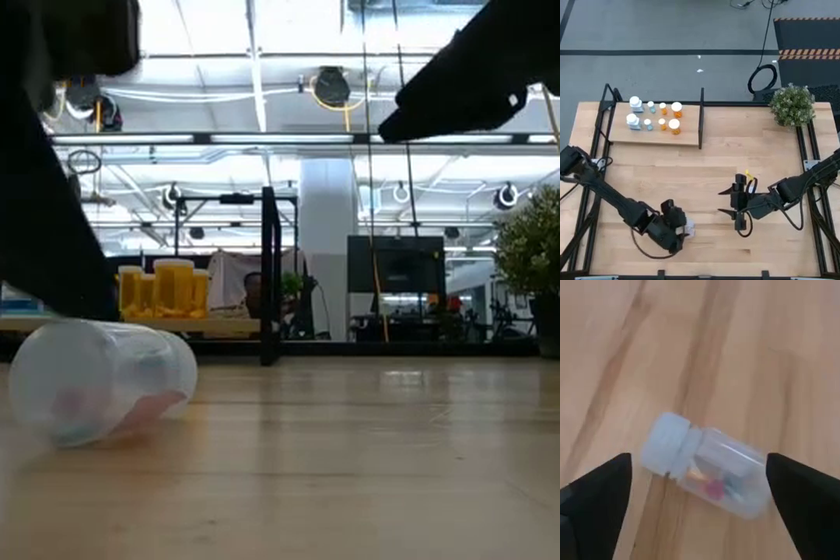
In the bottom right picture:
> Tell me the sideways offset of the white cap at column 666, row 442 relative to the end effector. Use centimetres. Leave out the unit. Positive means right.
-1.4
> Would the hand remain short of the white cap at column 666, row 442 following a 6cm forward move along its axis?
no
